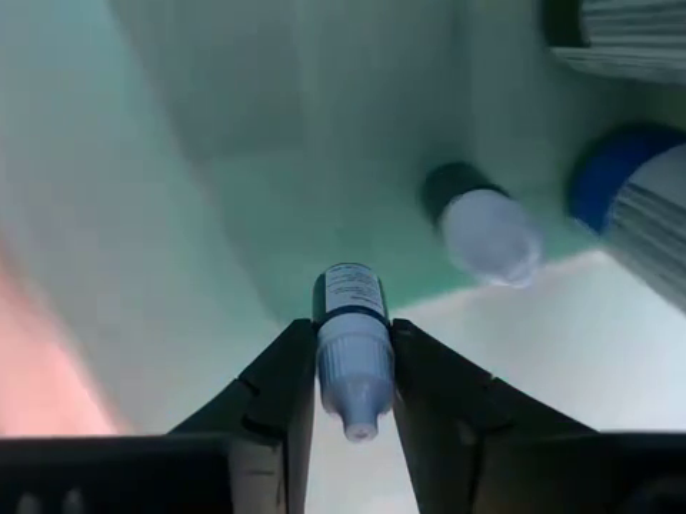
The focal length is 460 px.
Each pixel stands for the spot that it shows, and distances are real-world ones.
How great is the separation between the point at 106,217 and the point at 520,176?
118 millimetres

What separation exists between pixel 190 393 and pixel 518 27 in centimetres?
14.8

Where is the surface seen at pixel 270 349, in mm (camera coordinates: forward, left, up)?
(87, 14, -17)

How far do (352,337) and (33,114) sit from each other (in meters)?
0.103

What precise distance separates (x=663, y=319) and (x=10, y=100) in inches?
7.88

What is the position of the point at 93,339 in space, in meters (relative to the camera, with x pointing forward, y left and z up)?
(0.149, 0.083, -0.027)

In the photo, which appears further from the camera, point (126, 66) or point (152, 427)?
point (152, 427)

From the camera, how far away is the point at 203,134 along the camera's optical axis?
12.2cm

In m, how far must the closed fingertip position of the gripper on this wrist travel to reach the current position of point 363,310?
0.010

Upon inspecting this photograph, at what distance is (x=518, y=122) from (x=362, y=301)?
0.063 metres

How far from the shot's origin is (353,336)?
96 mm

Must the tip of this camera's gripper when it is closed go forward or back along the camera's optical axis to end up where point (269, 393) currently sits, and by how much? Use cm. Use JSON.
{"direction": "back", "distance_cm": 4.1}

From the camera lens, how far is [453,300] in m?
0.145

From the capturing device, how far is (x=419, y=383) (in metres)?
0.081

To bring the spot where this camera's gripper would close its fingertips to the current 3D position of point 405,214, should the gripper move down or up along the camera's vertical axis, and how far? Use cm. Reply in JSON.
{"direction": "up", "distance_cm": 3.1}

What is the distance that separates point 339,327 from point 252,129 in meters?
0.059

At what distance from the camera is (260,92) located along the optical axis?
118 millimetres

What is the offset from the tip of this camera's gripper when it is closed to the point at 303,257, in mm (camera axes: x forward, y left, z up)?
(29, 15, 19)

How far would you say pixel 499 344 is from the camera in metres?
0.153

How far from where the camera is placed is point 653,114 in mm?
124

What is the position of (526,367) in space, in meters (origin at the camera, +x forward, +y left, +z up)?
(0.157, -0.060, -0.037)

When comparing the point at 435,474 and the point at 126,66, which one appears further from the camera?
the point at 126,66

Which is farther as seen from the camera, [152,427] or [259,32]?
[152,427]

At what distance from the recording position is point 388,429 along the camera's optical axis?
0.555ft

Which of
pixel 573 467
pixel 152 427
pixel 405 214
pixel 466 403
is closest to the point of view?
pixel 573 467

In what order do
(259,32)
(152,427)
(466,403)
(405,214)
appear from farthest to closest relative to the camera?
1. (152,427)
2. (405,214)
3. (259,32)
4. (466,403)

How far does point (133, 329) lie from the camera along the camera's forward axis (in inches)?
5.82
